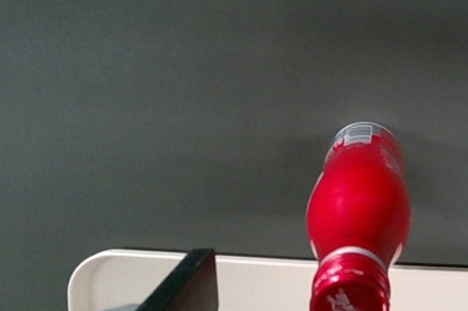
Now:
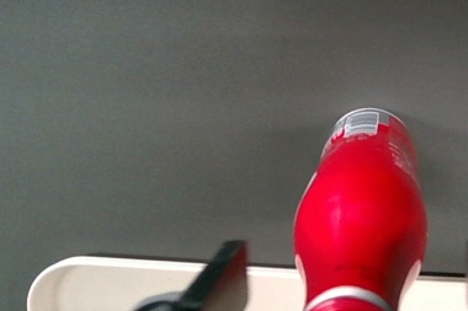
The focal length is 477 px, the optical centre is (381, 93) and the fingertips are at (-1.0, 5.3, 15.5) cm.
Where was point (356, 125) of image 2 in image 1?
[354, 136]
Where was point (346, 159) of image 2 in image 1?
[346, 162]
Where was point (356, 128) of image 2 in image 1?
[354, 138]
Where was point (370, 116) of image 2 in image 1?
[365, 128]
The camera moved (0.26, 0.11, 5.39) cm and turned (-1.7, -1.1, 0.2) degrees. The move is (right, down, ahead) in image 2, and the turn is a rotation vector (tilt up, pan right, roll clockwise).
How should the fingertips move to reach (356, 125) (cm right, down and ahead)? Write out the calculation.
In image 1: (354, 136)
Lens distortion: small
Corrected for the turn = (354, 136) rotated by (1.7, 1.1, -0.2) degrees = (363, 122)
Disparity in x = 363 − 356 = 7 px, too small to triangulate
Depth ≈ 24.5 cm
Right of the camera = (x − centre x) × depth / focal length = (356 − 381) × 24.5 / 477 = -1.3 cm
Down from the camera = (y − centre y) × depth / focal length = (125 − 93) × 24.5 / 477 = 1.6 cm
Offset = (right, down, depth) − fingertips = (-1.3, 1.6, 24.5) − (-1.0, 5.3, 15.5) = (-0.3, -3.7, 9.0) cm
If I closed now, would that point be between the fingertips? no
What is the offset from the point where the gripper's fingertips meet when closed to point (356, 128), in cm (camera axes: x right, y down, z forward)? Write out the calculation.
In image 1: (354, 138)
Lens distortion: small
Corrected for the turn = (354, 138) rotated by (1.7, 1.1, -0.2) degrees = (363, 124)
Disparity in x = 363 − 356 = 7 px, too small to triangulate
Depth ≈ 24.1 cm
Right of the camera = (x − centre x) × depth / focal length = (356 − 381) × 24.1 / 477 = -1.3 cm
Down from the camera = (y − centre y) × depth / focal length = (128 − 93) × 24.1 / 477 = 1.8 cm
Offset = (right, down, depth) − fingertips = (-1.3, 1.8, 24.1) − (-1.0, 5.3, 15.5) = (-0.3, -3.5, 8.6) cm
If I closed now, would that point be between the fingertips? no
